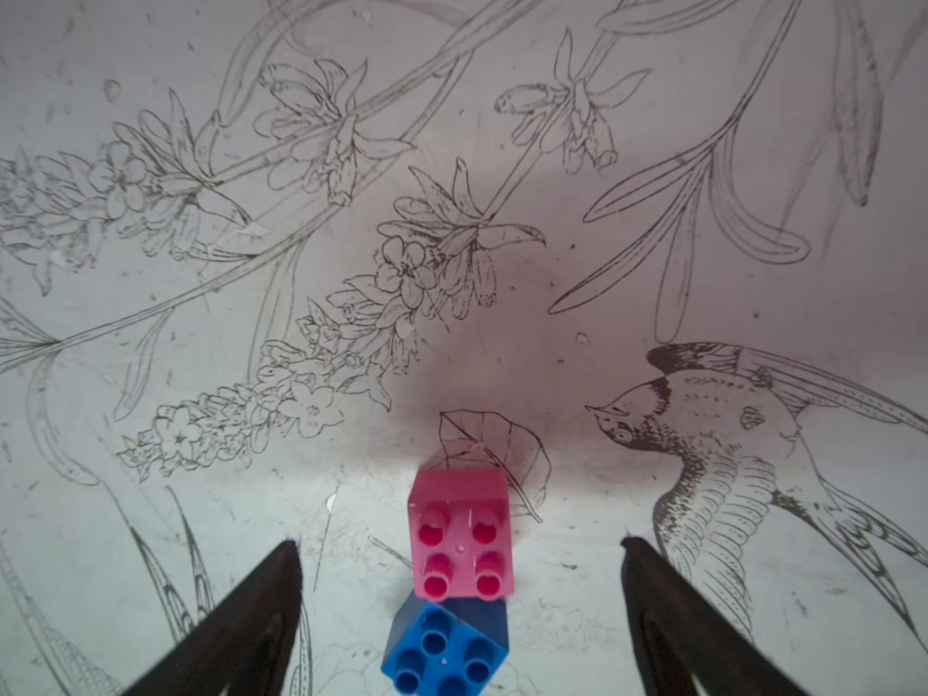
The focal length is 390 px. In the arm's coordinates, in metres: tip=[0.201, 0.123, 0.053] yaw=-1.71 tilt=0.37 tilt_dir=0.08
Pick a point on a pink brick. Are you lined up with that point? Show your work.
Pink brick: at (460, 528)
Spot straight below the gripper: (470, 507)
Error right in the picture ≈ -0.003 m
Error up in the picture ≈ -0.006 m
Picture right, in the arm's axes = (cos(yaw), sin(yaw)) = (cos(-1.71), sin(-1.71)) = (-0.139, -0.990)
Picture up, in the arm's axes = (-sin(yaw), cos(yaw)) = (0.990, -0.139)
Move = error right × picture right + error up × picture up = -0.003 × (-0.139, -0.990) + (-0.006) × (0.990, -0.139) = (-0.006, 0.004) m
Goal = tip + move = (0.201, 0.123) + (-0.006, 0.004) = (0.195, 0.127) m
Distance to move = √((-0.006)² + 0.004²) = 0.007 m
Lined up (within 0.02 m)? 0.007 < 0.02, so yes
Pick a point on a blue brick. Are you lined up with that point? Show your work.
Blue brick: at (448, 641)
Spot straight below the gripper: (470, 507)
Error right in the picture ≈ -0.007 m
Error up in the picture ≈ -0.042 m
Picture right, in the arm's axes = (cos(yaw), sin(yaw)) = (cos(-1.71), sin(-1.71)) = (-0.139, -0.990)
Picture up, in the arm's axes = (-sin(yaw), cos(yaw)) = (0.990, -0.139)
Move = error right × picture right + error up × picture up = -0.007 × (-0.139, -0.990) + (-0.042) × (0.990, -0.139) = (-0.041, 0.013) m
Goal = tip + move = (0.201, 0.123) + (-0.041, 0.013) = (0.160, 0.136) m
Distance to move = √((-0.041)² + 0.013²) = 0.043 m
Lined up (within 0.02 m)? 0.043 ≥ 0.02, so no
